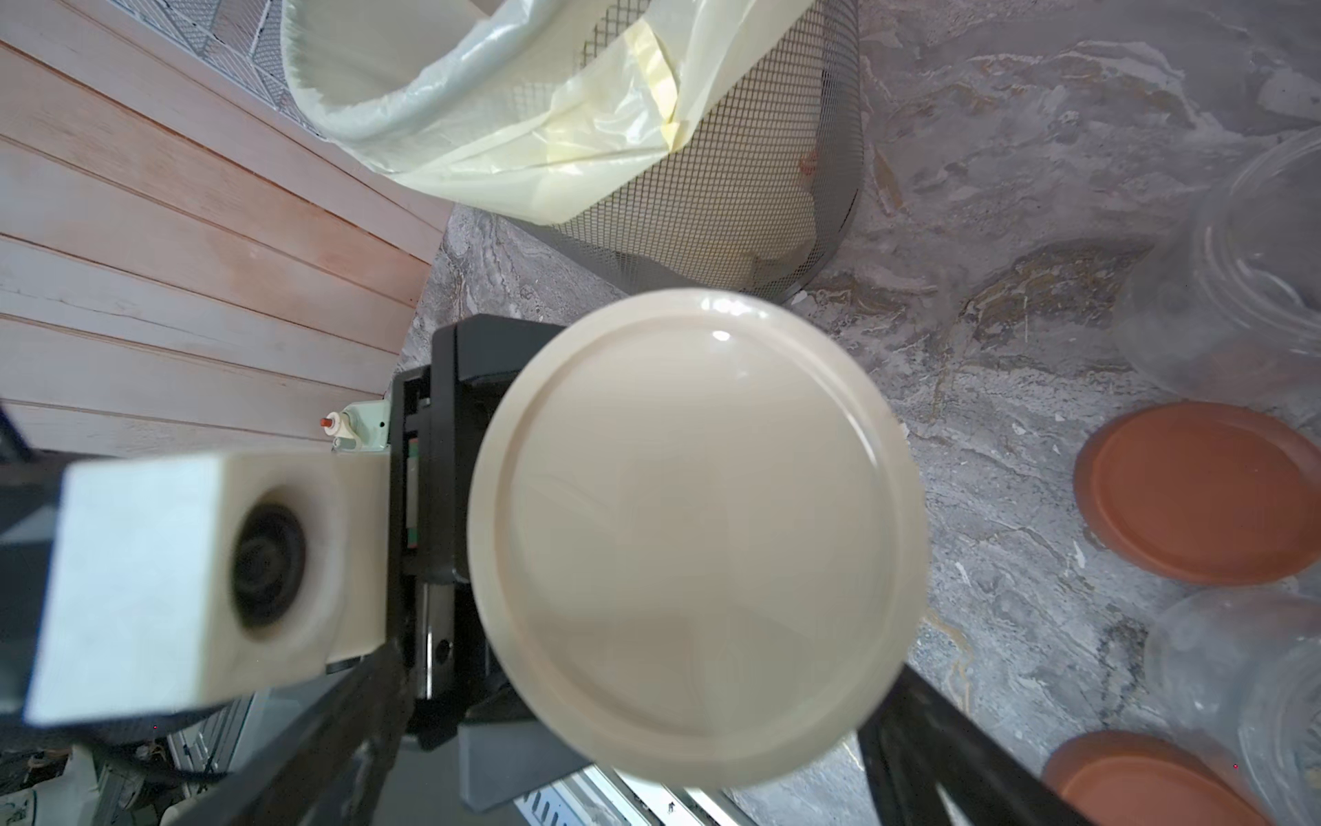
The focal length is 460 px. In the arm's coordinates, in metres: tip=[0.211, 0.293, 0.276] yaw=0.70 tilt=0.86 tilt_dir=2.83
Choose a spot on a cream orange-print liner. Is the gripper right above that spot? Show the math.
Cream orange-print liner: at (750, 215)
Spot straight below the gripper: (841, 572)
Error right in the picture ≈ -0.017 m
Error up in the picture ≈ 0.200 m
Picture right, in the arm's axes = (cos(yaw), sin(yaw)) = (cos(0.70), sin(0.70)) = (0.765, 0.644)
Picture up, in the arm's axes = (-sin(yaw), cos(yaw)) = (-0.644, 0.765)
Move = error right * picture right + error up * picture up = -0.017 * (0.765, 0.644) + 0.200 * (-0.644, 0.765) = (-0.142, 0.142) m
Target = tip + move = (0.211, 0.293) + (-0.142, 0.142) = (0.069, 0.435) m
Length of the move = sqrt((-0.142)^2 + 0.142^2) = 0.201 m
Lined up (within 0.02 m)? 0.201 >= 0.02, so no
